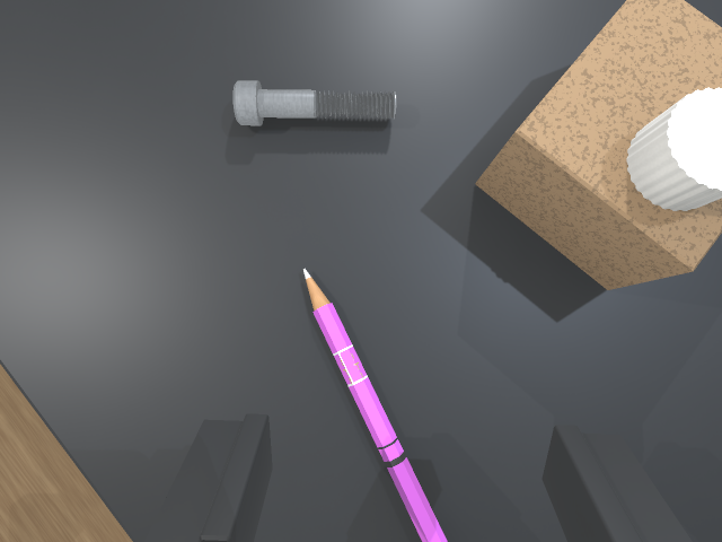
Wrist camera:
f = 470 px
1. Which is further into the scene, the box at (592, 140) or pixel (376, 270)? Answer in a sentence.
Seen from the camera, of the box at (592, 140) and pixel (376, 270) the further one is pixel (376, 270).
2. Let me know the depth of the cap at (680, 154). Answer in a sentence.
The estimated depth of the cap at (680, 154) from the camera is 4.5 inches.
3. Straight-line distance, the pencil at (375, 416) to the box at (592, 140)? Answer in a sentence.
The straight-line distance between the pencil at (375, 416) and the box at (592, 140) is 4.2 inches.
4. Need depth of the bolt at (305, 103) from the camera. Answer in a sentence.
Seen from the camera, the bolt at (305, 103) lies at a depth of 6.6 inches.
5. In this image, which is closer: pixel (656, 166) or pixel (213, 349)? Answer in a sentence.
Comparing how far pixel (656, 166) and pixel (213, 349) are from the camera, the nearer is pixel (656, 166).
6. Say the depth of the pencil at (375, 416). Answer in a sentence.
Looking through the camera, the pencil at (375, 416) is about 6.2 inches away.
7. Tell me how far into the scene pixel (146, 239) sits, measured from the camera. Answer in a sentence.
The depth of pixel (146, 239) is 6.7 inches.
